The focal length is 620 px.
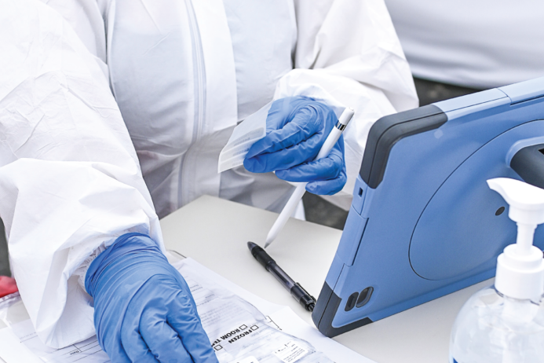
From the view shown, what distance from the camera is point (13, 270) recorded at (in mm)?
686

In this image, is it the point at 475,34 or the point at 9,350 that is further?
the point at 475,34

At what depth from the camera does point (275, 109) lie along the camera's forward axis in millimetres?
876

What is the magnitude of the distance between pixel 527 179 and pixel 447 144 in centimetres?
8

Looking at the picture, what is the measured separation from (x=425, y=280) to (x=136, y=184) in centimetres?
35

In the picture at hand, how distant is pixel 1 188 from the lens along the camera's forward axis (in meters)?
0.71

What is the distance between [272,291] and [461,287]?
227mm

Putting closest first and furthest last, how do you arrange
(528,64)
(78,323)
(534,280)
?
(534,280)
(78,323)
(528,64)

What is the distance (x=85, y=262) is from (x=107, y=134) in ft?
0.52

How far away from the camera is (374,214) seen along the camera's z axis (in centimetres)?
55

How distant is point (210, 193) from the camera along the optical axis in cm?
107

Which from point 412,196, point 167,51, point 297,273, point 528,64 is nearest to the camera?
point 412,196

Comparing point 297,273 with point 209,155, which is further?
point 209,155

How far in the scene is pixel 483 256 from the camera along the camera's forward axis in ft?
2.34

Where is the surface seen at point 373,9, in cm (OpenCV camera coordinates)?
(17, -29, 107)

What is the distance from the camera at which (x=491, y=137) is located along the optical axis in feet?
1.84

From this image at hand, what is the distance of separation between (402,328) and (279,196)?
1.73 feet

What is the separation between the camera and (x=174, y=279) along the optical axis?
24.8 inches

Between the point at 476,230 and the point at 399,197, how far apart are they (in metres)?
0.15

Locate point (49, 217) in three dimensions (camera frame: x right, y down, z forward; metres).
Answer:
(-0.24, 0.04, 0.66)

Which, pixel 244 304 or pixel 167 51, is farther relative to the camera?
pixel 167 51

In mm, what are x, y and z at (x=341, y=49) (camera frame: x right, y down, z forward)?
(121, -228, 1104)

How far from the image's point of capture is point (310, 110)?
0.85 metres
